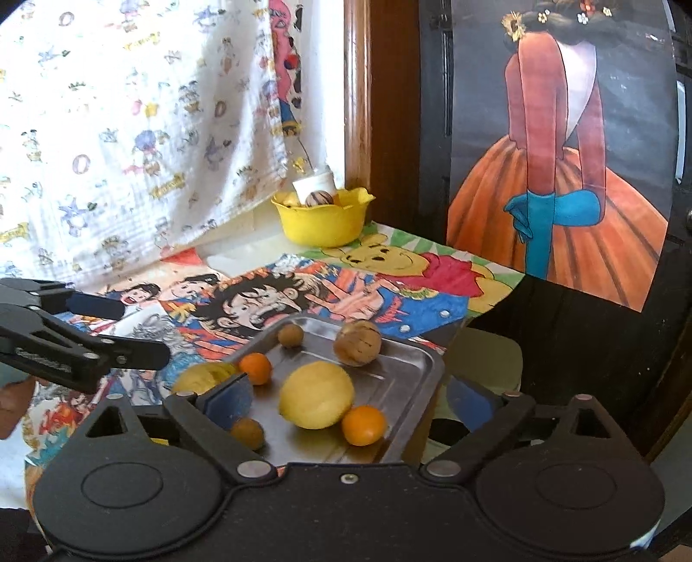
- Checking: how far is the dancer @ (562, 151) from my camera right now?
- Maybe 0.574 m.
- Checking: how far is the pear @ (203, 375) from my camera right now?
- Maybe 0.246 m.
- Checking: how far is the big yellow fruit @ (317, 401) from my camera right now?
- Maybe 0.236 m.
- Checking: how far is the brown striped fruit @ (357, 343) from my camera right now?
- Maybe 0.308 m.
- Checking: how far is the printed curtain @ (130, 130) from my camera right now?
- Maybe 0.392 m.
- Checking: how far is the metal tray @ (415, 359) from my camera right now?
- Maybe 0.328 m.
